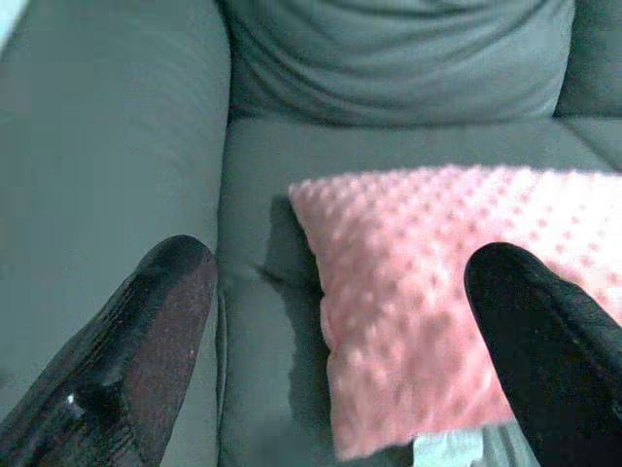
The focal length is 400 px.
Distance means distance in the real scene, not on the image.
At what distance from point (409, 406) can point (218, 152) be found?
0.953 feet

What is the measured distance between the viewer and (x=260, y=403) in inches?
11.12

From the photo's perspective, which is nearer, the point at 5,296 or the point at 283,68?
the point at 5,296

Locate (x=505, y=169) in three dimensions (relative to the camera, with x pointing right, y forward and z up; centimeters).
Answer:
(17.2, 35.6, 5.8)

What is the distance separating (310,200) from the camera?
35.1cm

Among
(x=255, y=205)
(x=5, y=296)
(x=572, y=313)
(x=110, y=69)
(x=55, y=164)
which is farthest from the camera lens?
(x=255, y=205)

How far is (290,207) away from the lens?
40.6 cm

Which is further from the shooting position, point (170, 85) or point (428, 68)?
point (428, 68)

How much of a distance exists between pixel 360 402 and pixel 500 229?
0.541 ft

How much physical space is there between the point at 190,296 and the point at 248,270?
0.917 ft

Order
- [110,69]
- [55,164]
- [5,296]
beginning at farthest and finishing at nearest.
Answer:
[110,69], [55,164], [5,296]

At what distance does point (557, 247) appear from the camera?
0.293 meters

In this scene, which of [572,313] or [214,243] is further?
[214,243]

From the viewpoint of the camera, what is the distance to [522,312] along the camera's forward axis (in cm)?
7.9

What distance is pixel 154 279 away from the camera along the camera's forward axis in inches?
3.00

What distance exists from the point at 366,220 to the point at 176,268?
0.783 ft

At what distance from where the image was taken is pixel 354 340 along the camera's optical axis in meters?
0.263

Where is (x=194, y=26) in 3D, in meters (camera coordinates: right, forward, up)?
(-0.131, 0.425, 0.224)

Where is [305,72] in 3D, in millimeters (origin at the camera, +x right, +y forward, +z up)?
(-12, 476, 194)

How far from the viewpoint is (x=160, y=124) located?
325 mm

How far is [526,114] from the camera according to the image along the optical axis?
590 mm

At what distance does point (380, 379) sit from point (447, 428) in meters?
0.049

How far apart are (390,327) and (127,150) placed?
224 mm
